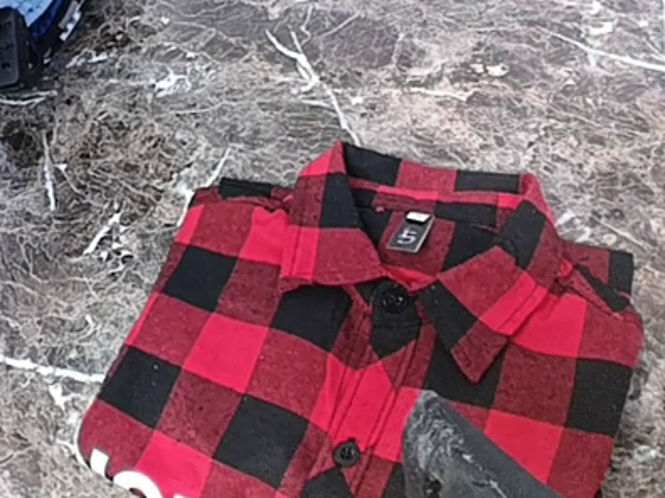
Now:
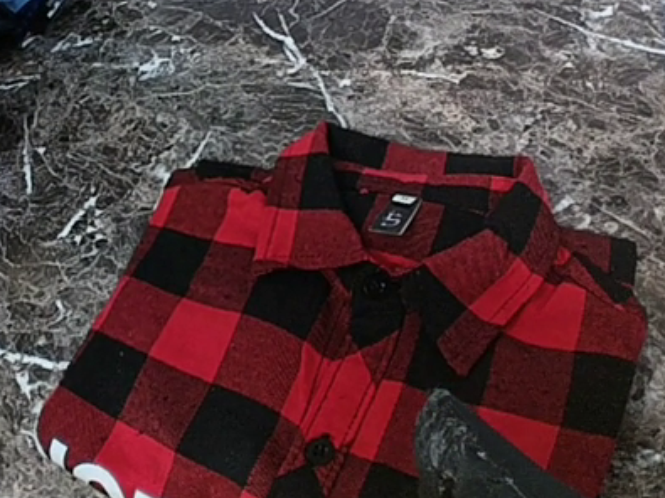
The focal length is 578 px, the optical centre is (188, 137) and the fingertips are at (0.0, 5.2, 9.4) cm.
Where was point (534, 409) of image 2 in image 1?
[540, 411]
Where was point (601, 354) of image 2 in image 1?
[601, 359]
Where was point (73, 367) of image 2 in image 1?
[109, 380]
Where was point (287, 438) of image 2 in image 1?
[316, 442]
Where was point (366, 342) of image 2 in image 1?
[385, 352]
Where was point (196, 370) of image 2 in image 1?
[228, 382]
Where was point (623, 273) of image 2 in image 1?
[621, 283]
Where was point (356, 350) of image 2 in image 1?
[376, 360]
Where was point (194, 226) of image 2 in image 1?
[219, 243]
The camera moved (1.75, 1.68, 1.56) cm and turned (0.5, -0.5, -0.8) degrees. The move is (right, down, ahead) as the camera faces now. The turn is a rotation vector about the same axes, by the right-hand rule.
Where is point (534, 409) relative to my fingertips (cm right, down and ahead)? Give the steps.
Match in image 1: (540, 411)
Lens distortion: too large to triangulate
Estimated depth ≈ 19.8 cm
Right of the camera ≈ 14.9 cm
Down from the camera ≈ 11.7 cm
From the fingertips = (right, down, depth) − fingertips = (14.9, 11.7, 19.8) − (0.0, 5.2, 9.4) = (14.9, 6.5, 10.4) cm
Between the fingers? no
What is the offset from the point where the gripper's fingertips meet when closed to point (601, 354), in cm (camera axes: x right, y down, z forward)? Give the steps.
Match in image 1: (601, 359)
Lens distortion: too large to triangulate
Estimated depth ≈ 20.0 cm
Right of the camera ≈ 18.5 cm
Down from the camera ≈ 9.7 cm
From the fingertips = (right, down, depth) − fingertips = (18.5, 9.7, 20.0) − (0.0, 5.2, 9.4) = (18.5, 4.5, 10.6) cm
Between the fingers? no
